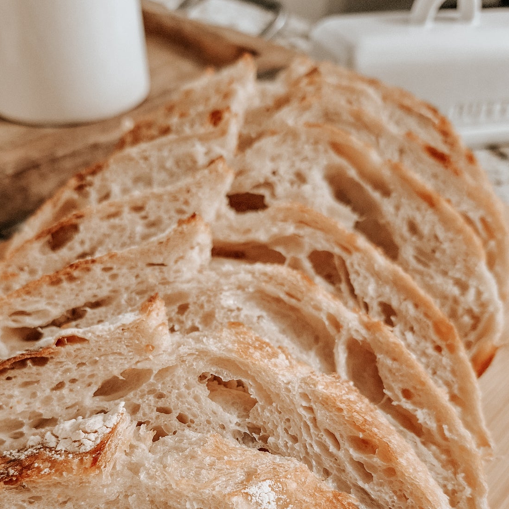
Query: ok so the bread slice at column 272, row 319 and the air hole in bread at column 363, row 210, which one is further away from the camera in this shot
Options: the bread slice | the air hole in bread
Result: the air hole in bread
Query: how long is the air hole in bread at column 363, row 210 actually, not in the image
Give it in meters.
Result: 0.036 m
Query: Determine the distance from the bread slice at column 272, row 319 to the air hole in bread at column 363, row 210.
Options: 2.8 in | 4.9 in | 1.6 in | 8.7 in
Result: 2.8 in
